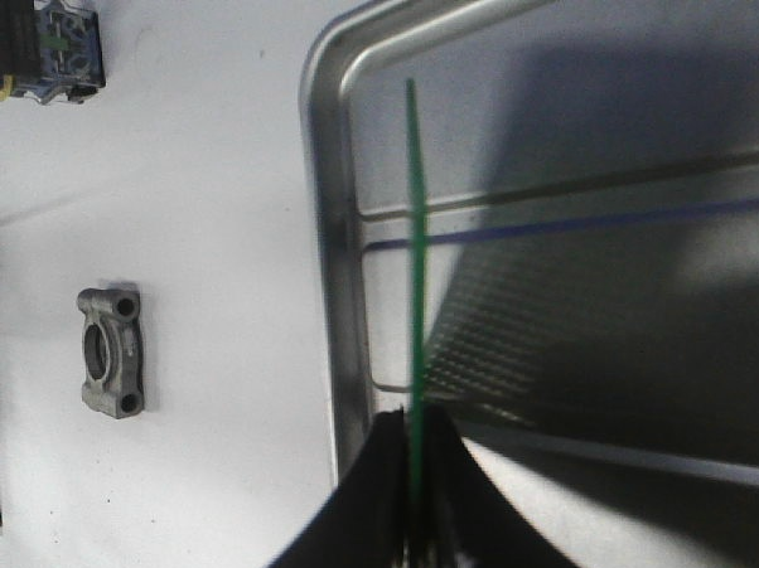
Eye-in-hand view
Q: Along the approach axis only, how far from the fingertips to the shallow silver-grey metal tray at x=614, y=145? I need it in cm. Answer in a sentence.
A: The approach-axis offset between the TCP and the shallow silver-grey metal tray at x=614, y=145 is 1.8 cm.
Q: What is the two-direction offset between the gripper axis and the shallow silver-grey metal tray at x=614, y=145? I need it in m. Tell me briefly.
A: It's 0.036 m right and 0.055 m up.
